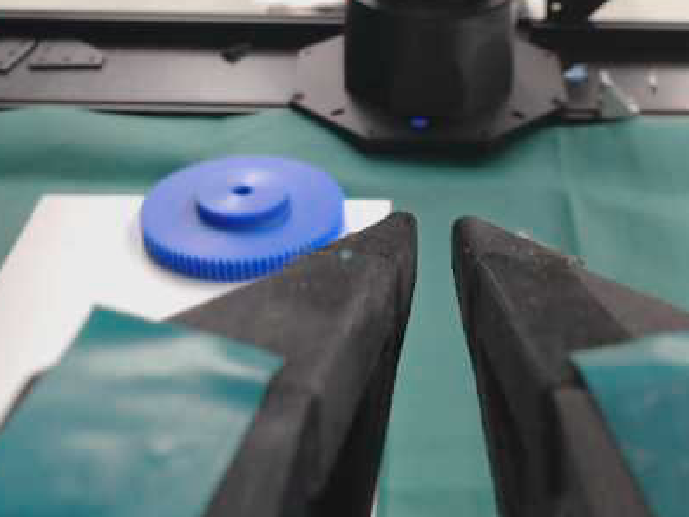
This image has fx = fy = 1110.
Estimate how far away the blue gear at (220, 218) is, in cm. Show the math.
True span ≈ 11.5 cm
Opposite edges: (141, 218), (342, 218)
Apparent span = 342 - 141 = 201 px
Distance = focal length * true span / apparent span = 1110 * 11.5 / 201 = 63.5 cm
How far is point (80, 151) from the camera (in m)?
0.721
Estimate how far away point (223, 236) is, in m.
0.616
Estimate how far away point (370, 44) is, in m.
0.741
